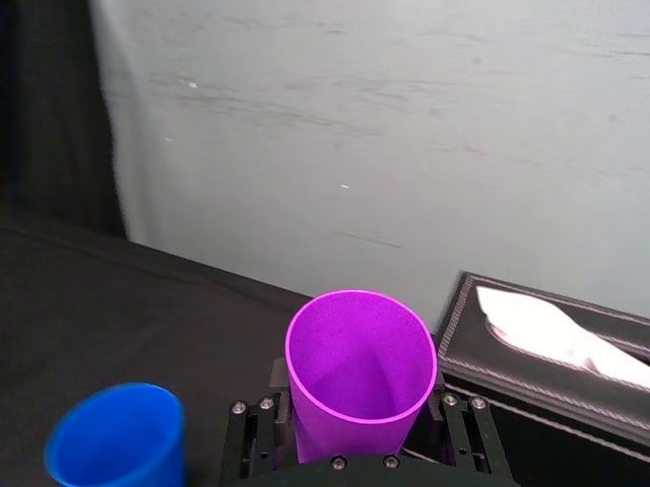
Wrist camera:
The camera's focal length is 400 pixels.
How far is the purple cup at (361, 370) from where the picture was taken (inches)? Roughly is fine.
7 inches
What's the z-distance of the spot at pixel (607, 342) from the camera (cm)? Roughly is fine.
27 centimetres
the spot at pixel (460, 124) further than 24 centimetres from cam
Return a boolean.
true
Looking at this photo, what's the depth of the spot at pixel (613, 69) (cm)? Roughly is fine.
46 centimetres
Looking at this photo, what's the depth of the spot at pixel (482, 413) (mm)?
149 millimetres
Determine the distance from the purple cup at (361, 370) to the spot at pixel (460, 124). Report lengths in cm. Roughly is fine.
47 centimetres
